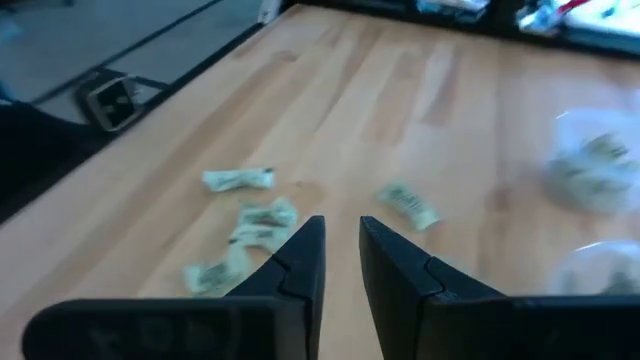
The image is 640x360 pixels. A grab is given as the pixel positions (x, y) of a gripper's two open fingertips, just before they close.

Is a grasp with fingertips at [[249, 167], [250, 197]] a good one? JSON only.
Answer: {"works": true}

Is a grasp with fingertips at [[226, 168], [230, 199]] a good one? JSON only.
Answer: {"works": true}

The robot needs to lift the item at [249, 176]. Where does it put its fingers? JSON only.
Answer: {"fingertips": [[232, 204], [236, 166]]}

